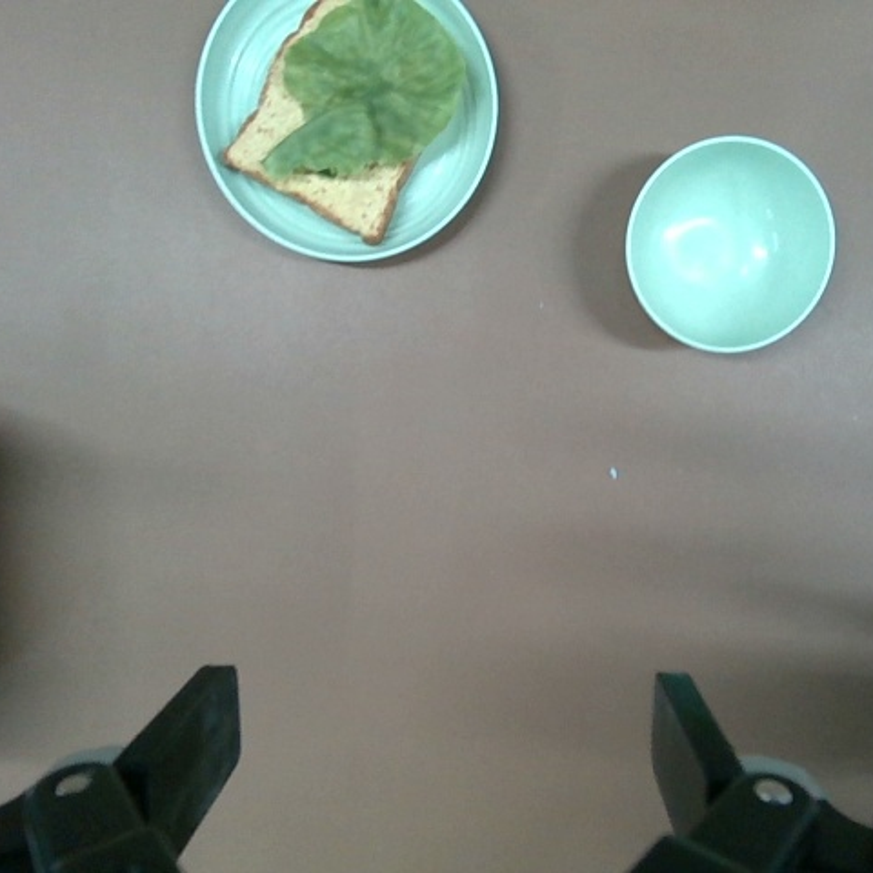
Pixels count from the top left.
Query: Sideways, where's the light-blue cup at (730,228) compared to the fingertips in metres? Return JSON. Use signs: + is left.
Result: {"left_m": -0.175}
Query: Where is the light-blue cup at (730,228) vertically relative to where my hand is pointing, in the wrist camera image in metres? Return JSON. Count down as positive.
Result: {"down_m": -0.183}
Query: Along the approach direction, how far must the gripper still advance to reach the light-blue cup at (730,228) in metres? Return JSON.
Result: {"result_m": 0.340}
